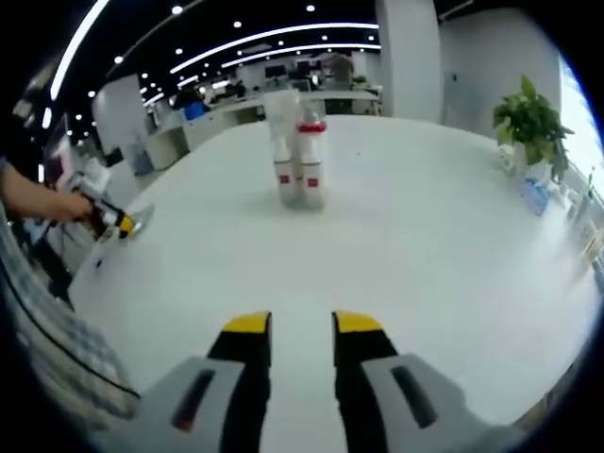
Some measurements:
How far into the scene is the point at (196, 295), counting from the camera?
Somewhere near 215 mm.
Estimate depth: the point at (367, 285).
Its depth is about 204 mm.
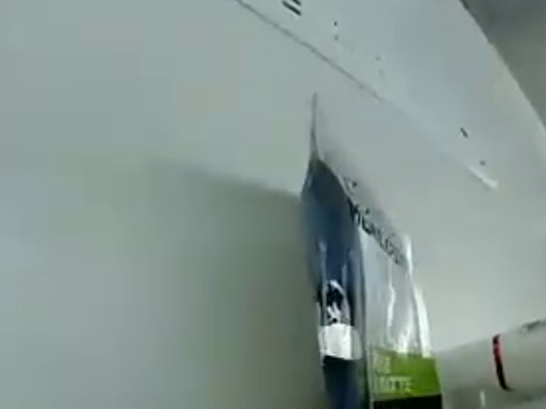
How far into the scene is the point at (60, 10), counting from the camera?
Somewhere near 115 mm.
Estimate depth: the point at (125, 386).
Its depth is about 88 mm.
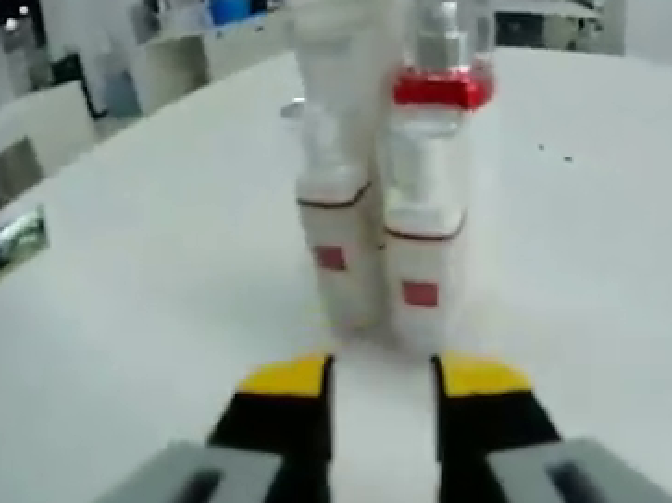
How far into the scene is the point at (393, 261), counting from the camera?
Somewhere near 149 mm.
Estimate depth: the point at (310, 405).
Its depth is about 77 mm.
